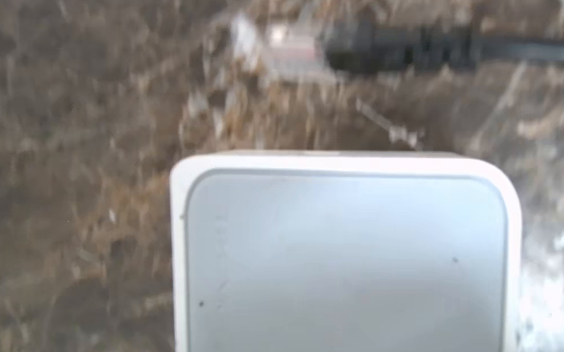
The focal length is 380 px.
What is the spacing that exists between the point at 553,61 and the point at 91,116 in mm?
118

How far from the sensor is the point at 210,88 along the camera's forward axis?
0.10 meters

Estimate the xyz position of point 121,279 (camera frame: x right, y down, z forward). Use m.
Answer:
(-0.043, 0.026, 0.114)

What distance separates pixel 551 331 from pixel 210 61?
4.26 inches

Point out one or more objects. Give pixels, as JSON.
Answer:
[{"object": "switch", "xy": [344, 324]}, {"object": "clear connector", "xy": [300, 53]}]

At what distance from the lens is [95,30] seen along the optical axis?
107 millimetres

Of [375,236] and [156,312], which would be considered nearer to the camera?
[375,236]

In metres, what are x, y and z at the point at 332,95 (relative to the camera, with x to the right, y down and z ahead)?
(0.013, -0.019, 0.095)

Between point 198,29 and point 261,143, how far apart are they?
0.103 feet

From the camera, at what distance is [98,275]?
11.5 cm

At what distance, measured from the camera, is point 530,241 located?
0.287 feet

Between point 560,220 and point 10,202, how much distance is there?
0.15m

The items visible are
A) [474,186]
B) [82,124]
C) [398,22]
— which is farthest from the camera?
[82,124]

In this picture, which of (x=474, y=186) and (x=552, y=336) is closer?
(x=474, y=186)

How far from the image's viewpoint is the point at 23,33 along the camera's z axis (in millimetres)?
112

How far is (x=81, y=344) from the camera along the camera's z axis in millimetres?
119

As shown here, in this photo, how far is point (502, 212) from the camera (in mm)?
67

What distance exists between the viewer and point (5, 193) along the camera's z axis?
119mm
